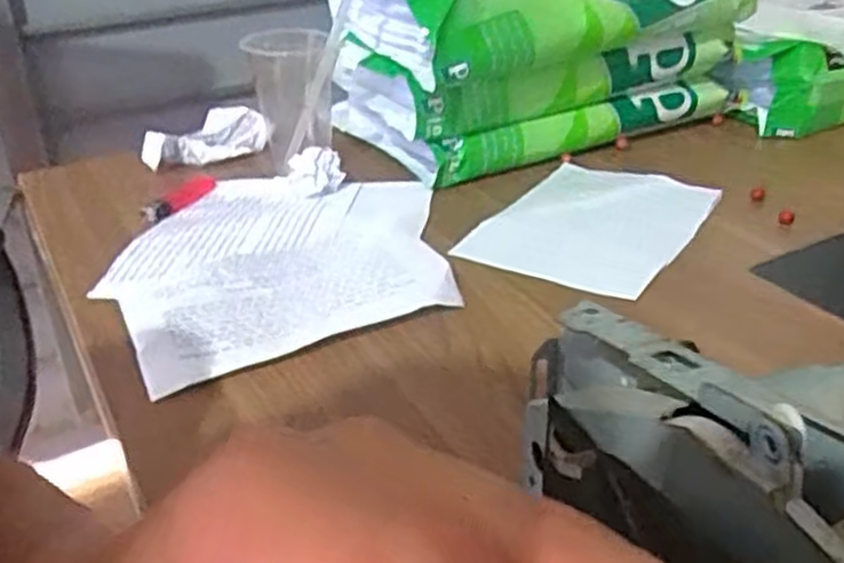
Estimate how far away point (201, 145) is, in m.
0.785
